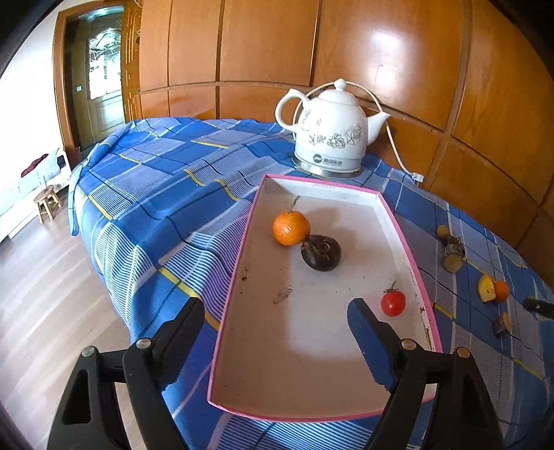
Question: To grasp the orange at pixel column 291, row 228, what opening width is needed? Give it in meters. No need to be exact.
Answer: 0.04 m

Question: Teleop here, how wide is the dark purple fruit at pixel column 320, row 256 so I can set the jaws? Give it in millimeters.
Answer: 43 mm

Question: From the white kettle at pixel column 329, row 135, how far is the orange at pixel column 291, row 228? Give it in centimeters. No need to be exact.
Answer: 23 cm

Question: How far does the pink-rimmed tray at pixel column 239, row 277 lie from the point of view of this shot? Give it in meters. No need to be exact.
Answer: 0.19 m

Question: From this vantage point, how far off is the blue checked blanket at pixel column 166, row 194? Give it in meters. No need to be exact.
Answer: 0.30 m

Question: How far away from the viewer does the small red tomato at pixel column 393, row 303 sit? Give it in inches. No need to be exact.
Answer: 7 in

